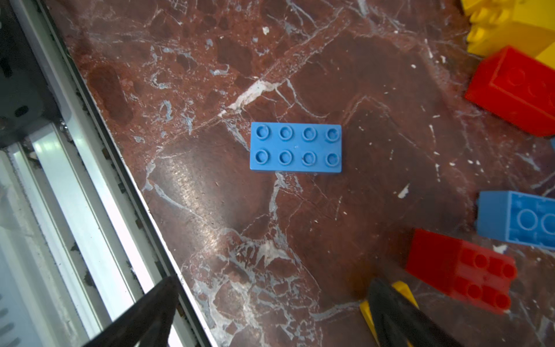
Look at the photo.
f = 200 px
**To center the blue brick near (297,147) on the gripper's axis, what sideways and vertical motion is required? Use centimetres. A rough figure will do.**
2 to the right / 4 up

**Would moving the gripper 4cm in its pointing direction leave it still before the blue brick near (297,147)? True or false?**
true

